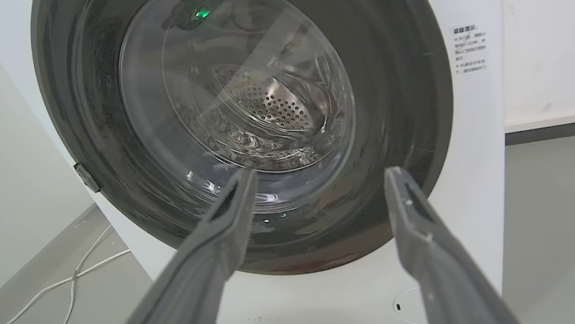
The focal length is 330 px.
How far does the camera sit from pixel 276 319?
0.671 metres

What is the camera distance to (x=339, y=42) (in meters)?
0.332

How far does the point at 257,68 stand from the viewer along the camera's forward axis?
1.414ft

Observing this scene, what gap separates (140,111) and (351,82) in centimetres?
29.5

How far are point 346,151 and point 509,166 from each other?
2.455 ft

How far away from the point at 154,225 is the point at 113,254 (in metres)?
0.819

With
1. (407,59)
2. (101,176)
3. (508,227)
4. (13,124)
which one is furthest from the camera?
(13,124)

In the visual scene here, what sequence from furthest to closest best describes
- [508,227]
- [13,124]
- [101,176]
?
1. [13,124]
2. [508,227]
3. [101,176]

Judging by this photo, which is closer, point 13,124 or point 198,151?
point 198,151

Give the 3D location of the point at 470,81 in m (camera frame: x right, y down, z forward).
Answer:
(0.192, -0.085, 0.329)

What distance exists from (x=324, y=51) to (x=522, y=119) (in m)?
0.876

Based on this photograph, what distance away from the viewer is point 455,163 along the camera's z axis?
38.3cm

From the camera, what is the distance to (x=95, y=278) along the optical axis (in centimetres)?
112.2

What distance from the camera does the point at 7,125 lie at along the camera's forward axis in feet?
3.744

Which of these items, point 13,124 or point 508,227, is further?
point 13,124

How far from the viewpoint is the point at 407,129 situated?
0.349 metres

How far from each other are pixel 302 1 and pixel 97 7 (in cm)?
23.4

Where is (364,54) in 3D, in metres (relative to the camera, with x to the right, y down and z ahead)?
(0.078, -0.109, 0.327)

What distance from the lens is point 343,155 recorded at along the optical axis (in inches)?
16.61

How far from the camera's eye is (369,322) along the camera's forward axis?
0.606 metres

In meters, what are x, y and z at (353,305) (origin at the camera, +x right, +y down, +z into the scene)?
(0.119, 0.257, 0.587)

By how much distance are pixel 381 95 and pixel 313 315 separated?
18.46 inches

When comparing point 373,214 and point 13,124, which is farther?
point 13,124
